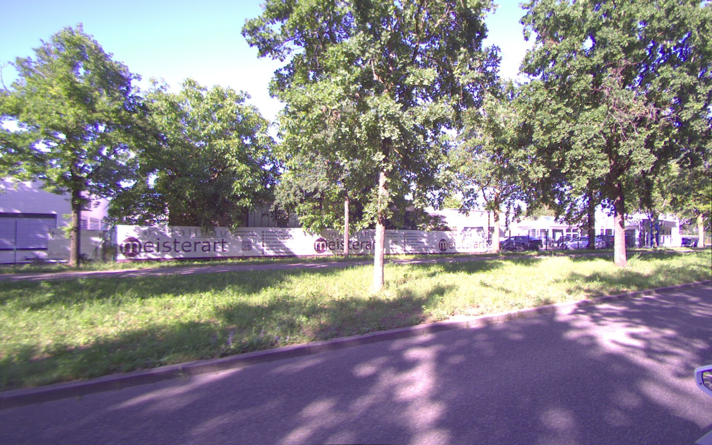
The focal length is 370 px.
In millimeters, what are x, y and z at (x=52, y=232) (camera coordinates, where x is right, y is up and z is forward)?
(-14735, -331, 17536)

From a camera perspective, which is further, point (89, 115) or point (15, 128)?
point (15, 128)

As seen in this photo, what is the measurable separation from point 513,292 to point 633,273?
21.3 feet

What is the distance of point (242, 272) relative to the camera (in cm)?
1083

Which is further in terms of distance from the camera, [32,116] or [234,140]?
[234,140]

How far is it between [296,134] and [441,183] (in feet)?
12.5

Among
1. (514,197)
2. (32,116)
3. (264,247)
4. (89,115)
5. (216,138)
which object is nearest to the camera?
(32,116)

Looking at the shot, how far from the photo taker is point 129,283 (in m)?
8.62

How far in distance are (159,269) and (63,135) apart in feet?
20.1

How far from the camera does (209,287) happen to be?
8.15m

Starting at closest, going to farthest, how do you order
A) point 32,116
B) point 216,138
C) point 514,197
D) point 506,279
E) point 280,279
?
point 280,279 < point 506,279 < point 32,116 < point 216,138 < point 514,197

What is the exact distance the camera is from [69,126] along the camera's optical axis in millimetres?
13588

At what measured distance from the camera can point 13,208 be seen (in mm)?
19444

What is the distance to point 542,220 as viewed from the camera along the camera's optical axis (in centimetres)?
7303

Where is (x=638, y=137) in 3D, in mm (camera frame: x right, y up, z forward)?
(9276, 2801, 12130)

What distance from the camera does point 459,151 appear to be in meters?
23.3

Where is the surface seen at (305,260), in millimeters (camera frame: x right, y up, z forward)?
(-2299, -1442, 15615)

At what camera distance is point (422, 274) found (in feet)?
34.7

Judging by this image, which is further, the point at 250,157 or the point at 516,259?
the point at 250,157

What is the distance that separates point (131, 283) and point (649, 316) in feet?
37.0

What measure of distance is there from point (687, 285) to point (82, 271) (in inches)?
707

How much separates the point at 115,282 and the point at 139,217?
44.9ft

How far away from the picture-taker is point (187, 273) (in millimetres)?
10817
